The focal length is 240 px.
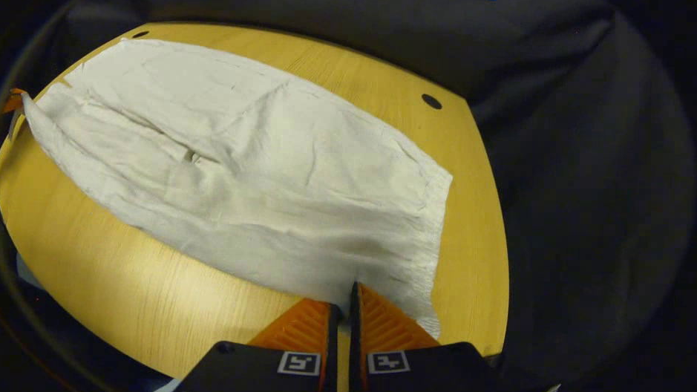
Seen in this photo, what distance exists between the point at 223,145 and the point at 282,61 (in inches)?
11.21

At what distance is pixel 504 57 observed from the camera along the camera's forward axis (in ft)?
1.399

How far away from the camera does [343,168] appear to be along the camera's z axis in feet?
0.913

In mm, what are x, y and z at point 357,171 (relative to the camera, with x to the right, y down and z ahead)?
(11, -33, 283)

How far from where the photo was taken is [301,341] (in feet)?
0.275

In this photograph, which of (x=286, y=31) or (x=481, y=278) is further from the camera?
(x=286, y=31)

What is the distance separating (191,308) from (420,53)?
0.689 meters

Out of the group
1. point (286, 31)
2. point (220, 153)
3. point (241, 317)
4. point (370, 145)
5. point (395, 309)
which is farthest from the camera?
point (286, 31)

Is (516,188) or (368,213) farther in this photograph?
(516,188)

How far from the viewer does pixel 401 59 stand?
509mm

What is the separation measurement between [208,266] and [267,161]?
0.457ft

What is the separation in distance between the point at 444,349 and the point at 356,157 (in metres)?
0.260

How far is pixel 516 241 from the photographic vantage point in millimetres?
527

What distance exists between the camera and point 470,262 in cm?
28.0

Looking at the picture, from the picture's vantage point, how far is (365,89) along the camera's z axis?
42.1 centimetres

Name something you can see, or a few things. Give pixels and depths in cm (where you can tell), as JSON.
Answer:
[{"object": "gathered waistband", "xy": [433, 242]}, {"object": "table", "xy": [112, 286]}, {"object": "trousers", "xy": [252, 168], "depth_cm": 23.7}, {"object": "black booth wall", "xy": [536, 137], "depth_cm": 54.7}]

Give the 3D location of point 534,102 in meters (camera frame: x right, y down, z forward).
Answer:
(0.585, -0.322, 0.523)

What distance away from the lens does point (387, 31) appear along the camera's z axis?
0.437m
